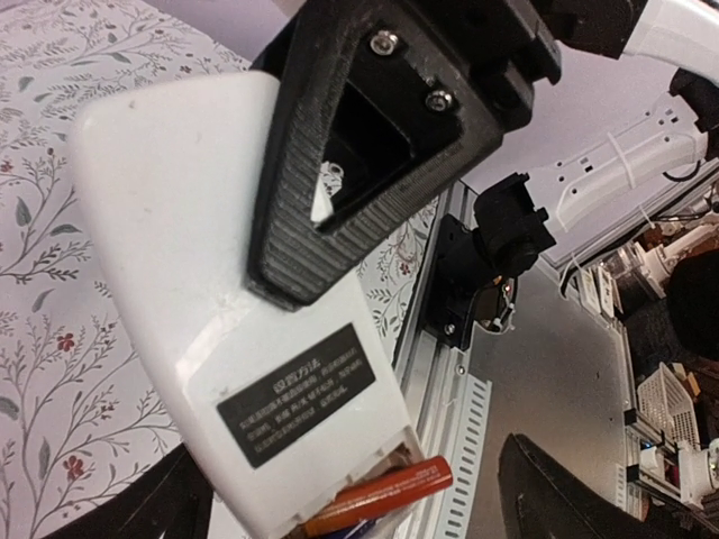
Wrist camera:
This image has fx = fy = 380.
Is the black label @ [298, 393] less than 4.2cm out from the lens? No.
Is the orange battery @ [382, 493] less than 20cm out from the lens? Yes.
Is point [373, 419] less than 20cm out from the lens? Yes.
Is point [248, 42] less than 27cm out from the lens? No.
